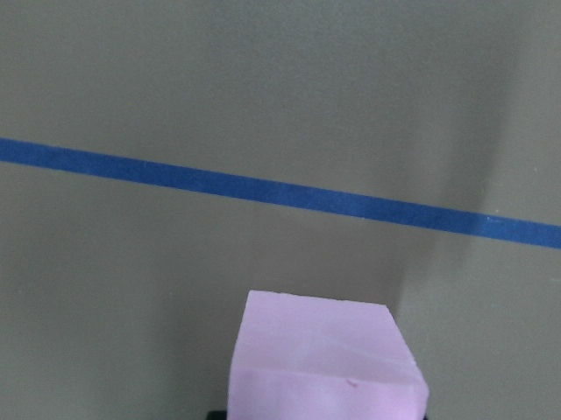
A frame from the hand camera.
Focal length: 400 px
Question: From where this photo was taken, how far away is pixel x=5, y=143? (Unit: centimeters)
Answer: About 17.0cm

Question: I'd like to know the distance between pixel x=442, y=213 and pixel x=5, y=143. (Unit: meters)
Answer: About 0.188m

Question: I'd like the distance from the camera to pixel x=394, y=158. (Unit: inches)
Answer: About 6.7in

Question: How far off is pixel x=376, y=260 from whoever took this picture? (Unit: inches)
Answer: About 7.1in

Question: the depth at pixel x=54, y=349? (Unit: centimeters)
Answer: About 19.2cm

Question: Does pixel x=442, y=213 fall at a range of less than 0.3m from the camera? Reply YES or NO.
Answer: YES

